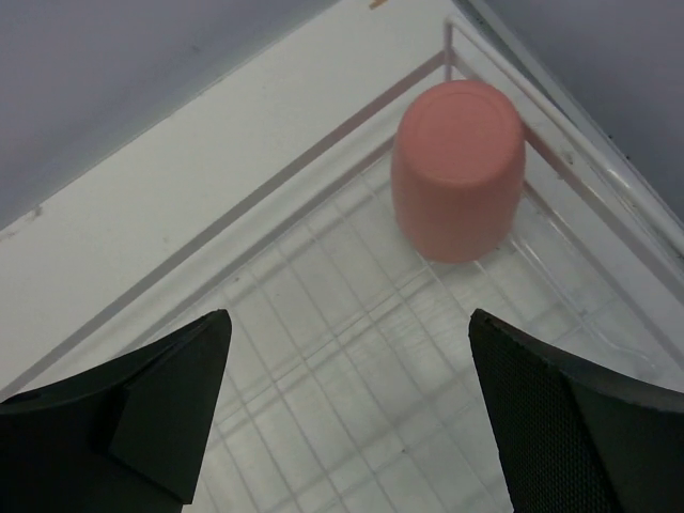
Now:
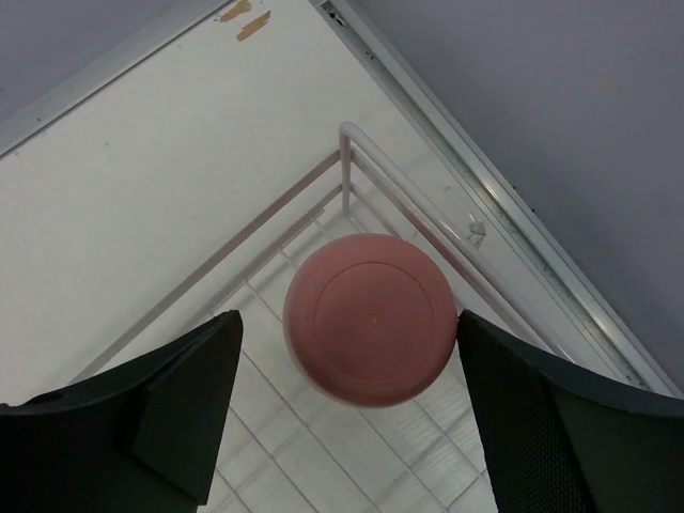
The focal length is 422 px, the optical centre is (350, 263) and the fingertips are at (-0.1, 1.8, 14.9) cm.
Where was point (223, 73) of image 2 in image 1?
[358, 34]
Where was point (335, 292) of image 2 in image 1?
[427, 125]
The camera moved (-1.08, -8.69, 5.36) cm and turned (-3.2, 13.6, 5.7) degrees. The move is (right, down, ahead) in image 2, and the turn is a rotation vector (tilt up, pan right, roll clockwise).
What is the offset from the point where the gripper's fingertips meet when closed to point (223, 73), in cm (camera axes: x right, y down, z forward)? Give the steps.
Same point in image 1: (358, 34)
Lens distortion: small
With the camera's turn undone = (358, 34) rotated by (3.2, -13.6, -5.7) degrees = (229, 0)
Parallax in y = 0 − 73 = -73 px
Pixels from centre = 0 − 263 = -263 px
Depth = (focal length × move down − pixels from centre × move ahead) ÷ parallax = (422 × (-8.69) − (-263) × 5.36) ÷ (-73) = (-3667.18 − (-1409.68)) ÷ (-73) = -2257.5 ÷ (-73) = 30.9 cm
Right of the camera ≈ -9.4 cm
Down from the camera ≈ -14.1 cm
From the fingertips = (right, down, depth) − fingertips = (-9.4, -14.1, 30.9) − (-0.1, 1.8, 14.9) = (-9.3, -15.9, 16.0) cm
Would the fingertips close on that exact spot? no
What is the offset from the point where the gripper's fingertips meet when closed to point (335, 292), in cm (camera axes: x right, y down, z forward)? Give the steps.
Same point in image 1: (427, 125)
Lens distortion: small
With the camera's turn undone = (427, 125) rotated by (3.2, -13.6, -5.7) degrees = (311, 98)
Parallax in y = 98 − 292 = -194 px
Pixels from centre = 98 − 263 = -165 px
Depth = (focal length × move down − pixels from centre × move ahead) ÷ parallax = (422 × (-8.69) − (-165) × 5.36) ÷ (-194) = (-3667.18 − (-884.4)) ÷ (-194) = -2782.78 ÷ (-194) = 14.3 cm
Right of the camera = (x − centre x) × depth ÷ focal length = (335 − 350) × 14.3 ÷ 422 = -0.5 cm
Down from the camera = (y − centre y) × depth ÷ focal length = (292 − 263) × 14.3 ÷ 422 = 1.0 cm
From the fingertips = (right, down, depth) − fingertips = (-0.5, 1.0, 14.3) − (-0.1, 1.8, 14.9) = (-0.4, -0.8, -0.6) cm
Would the fingertips close on that exact spot? yes
